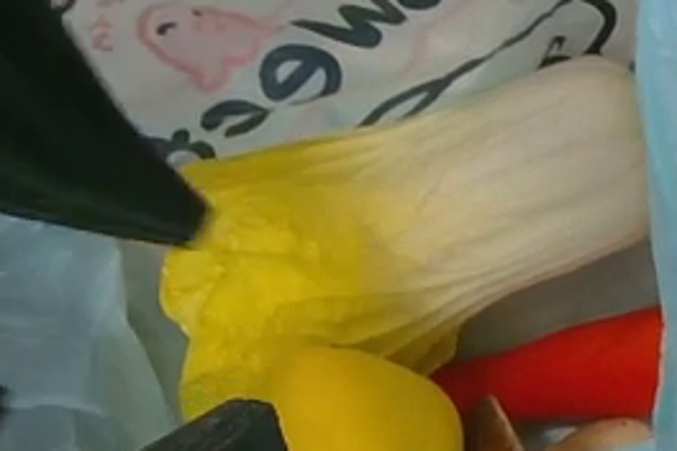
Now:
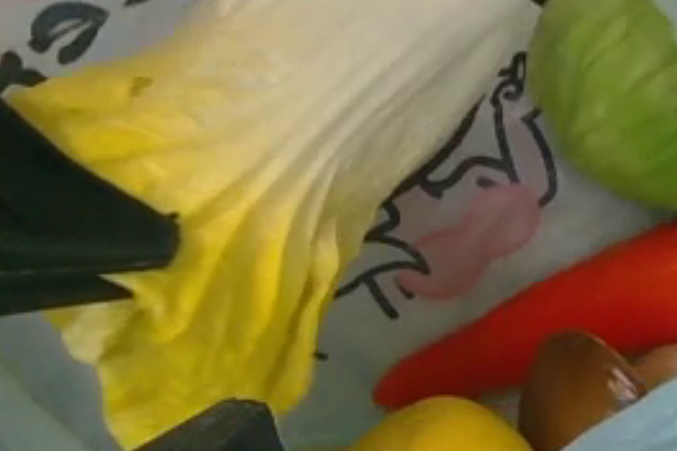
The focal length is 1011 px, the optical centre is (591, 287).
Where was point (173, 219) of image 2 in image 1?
moved
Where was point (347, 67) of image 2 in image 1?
moved
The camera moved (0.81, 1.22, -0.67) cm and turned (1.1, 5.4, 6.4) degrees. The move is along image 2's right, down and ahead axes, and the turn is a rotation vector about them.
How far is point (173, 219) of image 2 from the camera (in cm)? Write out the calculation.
In image 1: it moved, so can't triangulate
Depth by eye ≈ 24.2 cm
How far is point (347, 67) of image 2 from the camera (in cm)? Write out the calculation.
In image 1: it moved, so can't triangulate
Depth by eye ≈ 26.8 cm
